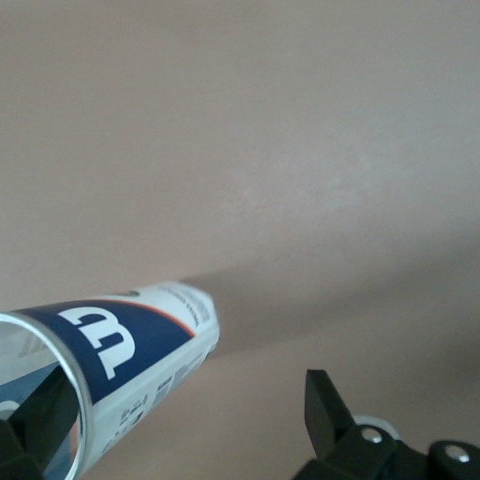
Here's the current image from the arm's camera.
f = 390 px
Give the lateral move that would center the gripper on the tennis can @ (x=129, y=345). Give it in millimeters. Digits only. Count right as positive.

-25

